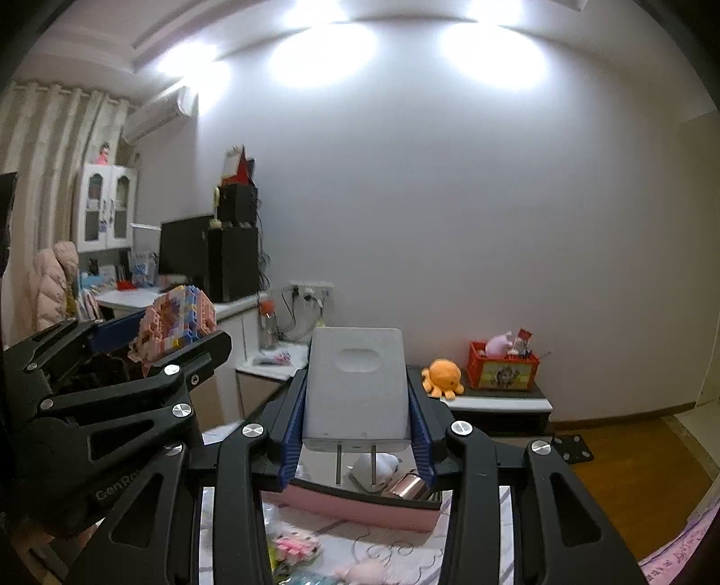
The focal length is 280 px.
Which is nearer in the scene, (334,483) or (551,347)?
(334,483)

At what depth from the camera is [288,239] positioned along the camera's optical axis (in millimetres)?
1407

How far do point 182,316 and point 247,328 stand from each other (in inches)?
48.80

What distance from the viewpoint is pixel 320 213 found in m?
1.341

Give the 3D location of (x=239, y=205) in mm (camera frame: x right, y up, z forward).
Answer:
(-546, 491, 1179)

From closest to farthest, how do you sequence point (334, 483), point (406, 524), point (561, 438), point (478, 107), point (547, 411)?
point (406, 524) → point (334, 483) → point (547, 411) → point (478, 107) → point (561, 438)

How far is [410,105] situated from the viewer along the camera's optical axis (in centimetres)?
111.8

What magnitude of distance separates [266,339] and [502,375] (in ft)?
3.848

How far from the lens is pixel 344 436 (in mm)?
82

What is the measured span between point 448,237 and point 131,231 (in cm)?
236.6

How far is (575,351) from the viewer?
1.167m

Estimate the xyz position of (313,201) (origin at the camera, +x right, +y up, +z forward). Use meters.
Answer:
(-0.207, 0.547, 1.336)

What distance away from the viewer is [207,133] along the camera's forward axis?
1396 millimetres

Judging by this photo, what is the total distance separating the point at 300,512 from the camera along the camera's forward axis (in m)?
0.256

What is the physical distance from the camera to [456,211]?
1194mm

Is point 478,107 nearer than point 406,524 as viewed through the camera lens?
No

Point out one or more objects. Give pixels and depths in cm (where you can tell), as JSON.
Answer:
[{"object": "white plug-in charger", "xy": [355, 386], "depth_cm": 9.4}, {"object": "orange plush", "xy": [443, 378], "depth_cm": 106.9}, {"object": "pink tray", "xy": [360, 508], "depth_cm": 23.9}, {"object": "patterned cloth", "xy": [396, 553]}, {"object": "red crate", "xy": [502, 367], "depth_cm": 108.4}]

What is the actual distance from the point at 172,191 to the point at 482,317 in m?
2.139
